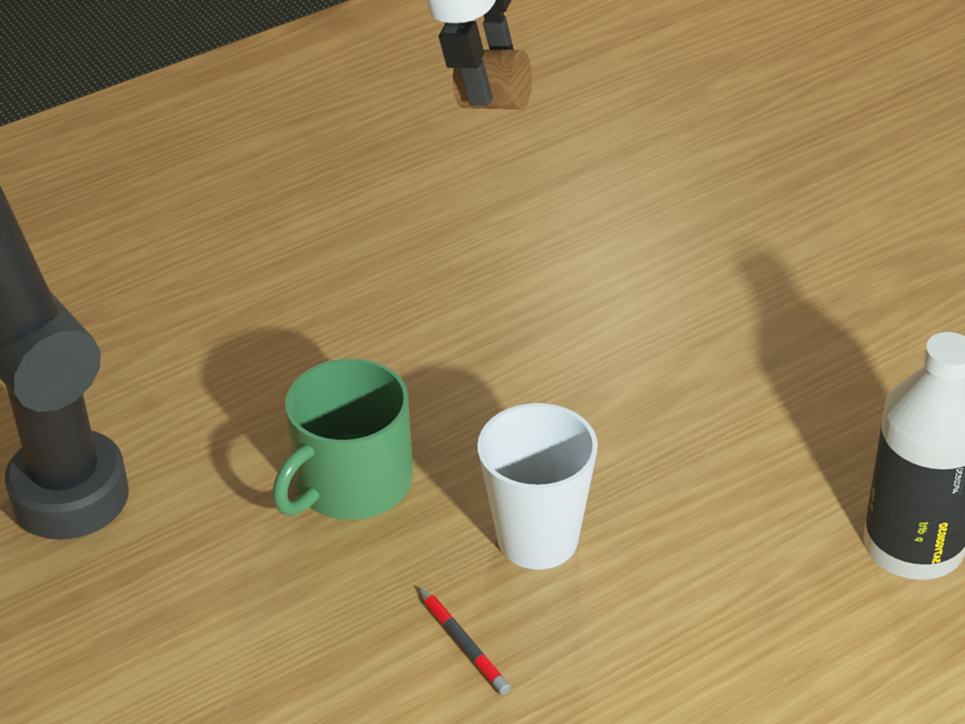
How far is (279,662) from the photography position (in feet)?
4.12

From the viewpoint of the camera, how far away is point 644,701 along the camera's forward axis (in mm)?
1226

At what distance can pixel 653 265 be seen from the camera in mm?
1540

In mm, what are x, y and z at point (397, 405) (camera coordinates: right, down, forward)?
(-59, 30, 1359)

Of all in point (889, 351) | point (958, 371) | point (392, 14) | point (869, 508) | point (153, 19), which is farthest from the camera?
point (153, 19)

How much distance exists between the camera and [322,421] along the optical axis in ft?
4.54

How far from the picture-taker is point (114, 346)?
4.869 ft

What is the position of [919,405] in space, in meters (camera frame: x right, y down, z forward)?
(0.273, 0.027, 1.213)

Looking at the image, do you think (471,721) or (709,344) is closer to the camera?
(471,721)

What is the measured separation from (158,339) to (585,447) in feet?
1.25

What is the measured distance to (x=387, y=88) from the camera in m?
1.73

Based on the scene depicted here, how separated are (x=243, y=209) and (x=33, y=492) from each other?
1.213ft

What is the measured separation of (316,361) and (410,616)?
262mm

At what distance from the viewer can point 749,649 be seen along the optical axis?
1.25 meters

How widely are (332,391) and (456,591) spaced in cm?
17.6

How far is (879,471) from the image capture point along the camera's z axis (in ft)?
4.15

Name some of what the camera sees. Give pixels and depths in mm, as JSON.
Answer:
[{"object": "bottle", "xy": [921, 468], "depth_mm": 1227}, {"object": "mug", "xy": [351, 464], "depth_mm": 1310}]
